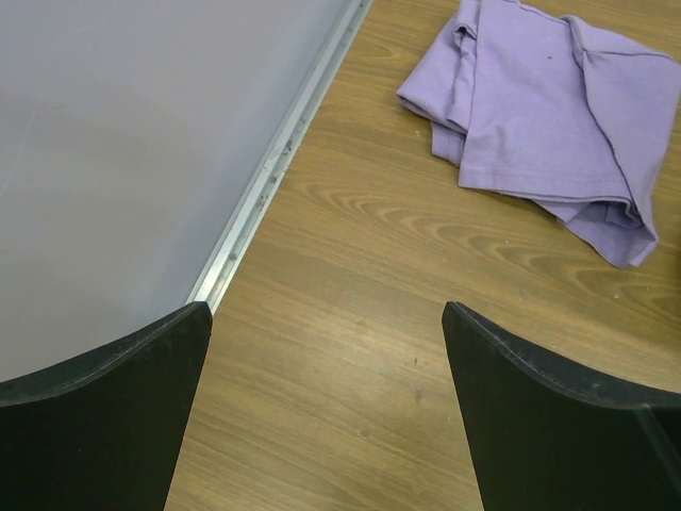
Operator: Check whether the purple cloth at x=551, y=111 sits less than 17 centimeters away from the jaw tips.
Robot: No.
